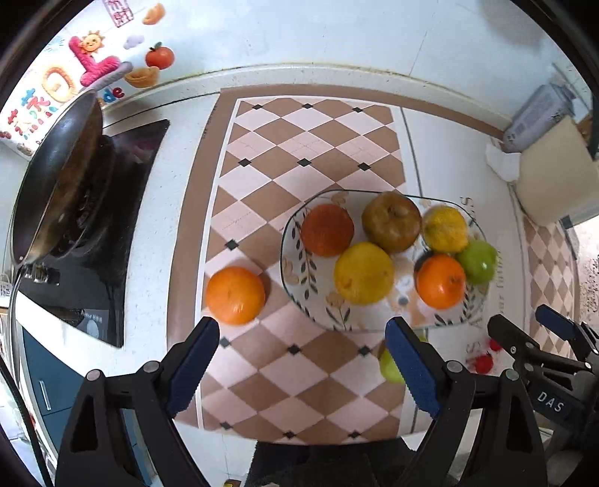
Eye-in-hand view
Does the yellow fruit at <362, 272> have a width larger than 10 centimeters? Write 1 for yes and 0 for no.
0
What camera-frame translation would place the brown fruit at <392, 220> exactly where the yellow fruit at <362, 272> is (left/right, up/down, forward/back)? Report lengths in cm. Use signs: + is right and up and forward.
[-3.4, -5.0, -1.2]
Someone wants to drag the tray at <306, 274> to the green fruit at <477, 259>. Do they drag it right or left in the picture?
right
